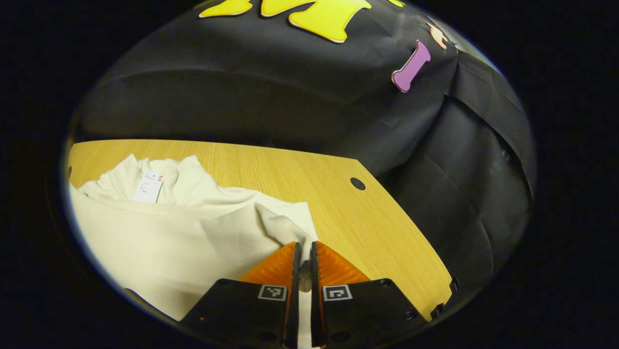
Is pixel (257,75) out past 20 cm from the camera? yes
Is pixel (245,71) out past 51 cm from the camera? no
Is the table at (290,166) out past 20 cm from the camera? yes
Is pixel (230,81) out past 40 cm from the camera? no
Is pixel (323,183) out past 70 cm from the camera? no
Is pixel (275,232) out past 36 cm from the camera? no
